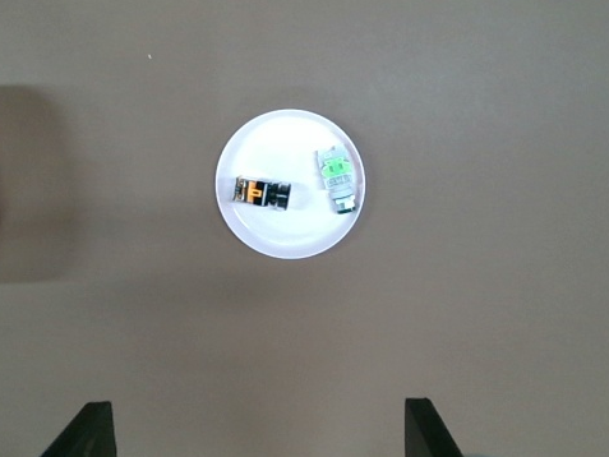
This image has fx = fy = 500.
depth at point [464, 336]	65.3 cm.
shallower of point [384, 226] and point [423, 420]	Point [423, 420].
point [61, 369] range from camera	67.6 cm.
